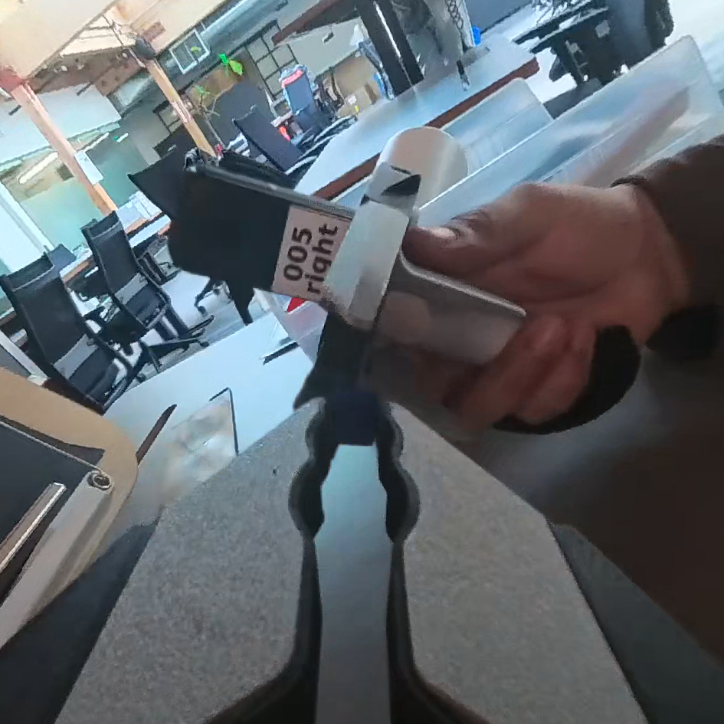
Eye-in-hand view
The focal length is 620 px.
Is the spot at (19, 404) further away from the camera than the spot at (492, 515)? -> Yes
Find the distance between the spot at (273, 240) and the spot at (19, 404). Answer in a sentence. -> The Euclidean distance from the spot at (273, 240) to the spot at (19, 404) measures 7.3 inches.
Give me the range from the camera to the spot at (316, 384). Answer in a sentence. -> In camera coordinates, the spot at (316, 384) has a depth of 7.4 inches.
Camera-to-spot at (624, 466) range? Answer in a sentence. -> The range from the camera to the spot at (624, 466) is 10.2 inches.
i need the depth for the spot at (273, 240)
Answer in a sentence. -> The camera sees the spot at (273, 240) at a depth of 11.4 inches.
